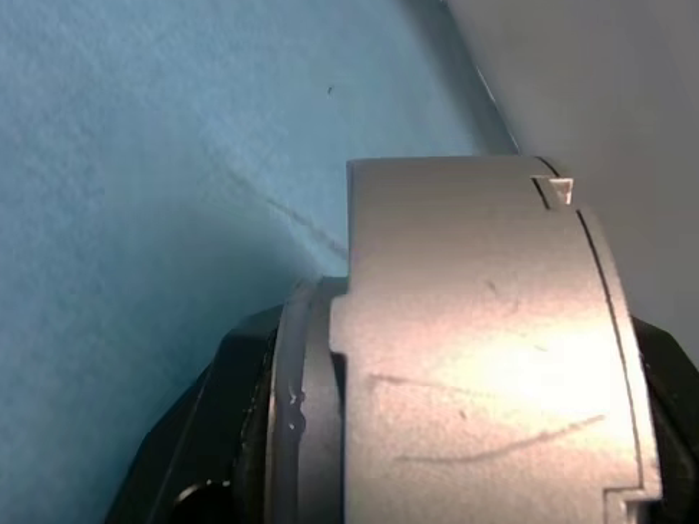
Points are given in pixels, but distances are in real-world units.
the spot at column 116, row 48 → the spot at column 195, row 127 length ... 2 cm
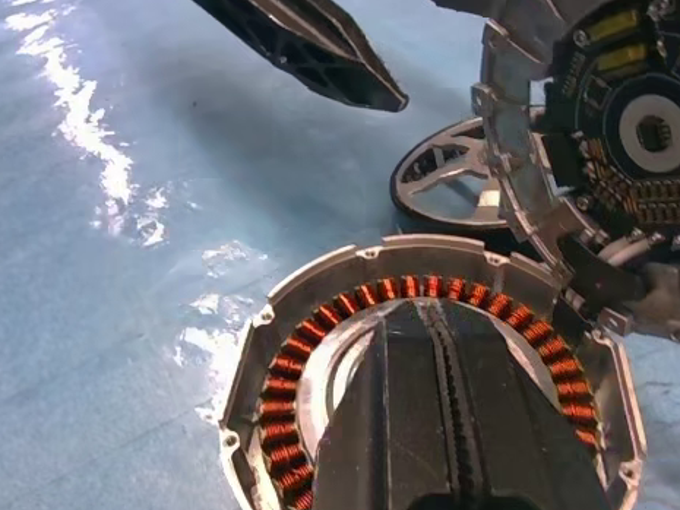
the spot at column 607, row 222 → the spot at column 123, row 383 length ... 14 cm
